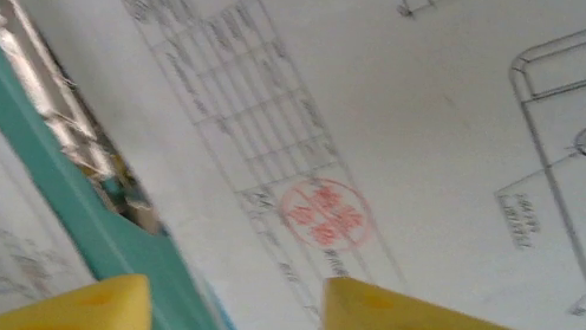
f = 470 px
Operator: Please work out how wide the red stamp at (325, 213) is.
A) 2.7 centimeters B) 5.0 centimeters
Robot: A) 2.7 centimeters
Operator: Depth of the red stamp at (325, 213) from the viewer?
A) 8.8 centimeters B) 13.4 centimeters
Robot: B) 13.4 centimeters
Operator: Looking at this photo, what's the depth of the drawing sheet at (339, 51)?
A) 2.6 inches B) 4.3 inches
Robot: B) 4.3 inches
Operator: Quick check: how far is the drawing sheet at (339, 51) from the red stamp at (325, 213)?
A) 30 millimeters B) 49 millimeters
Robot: B) 49 millimeters
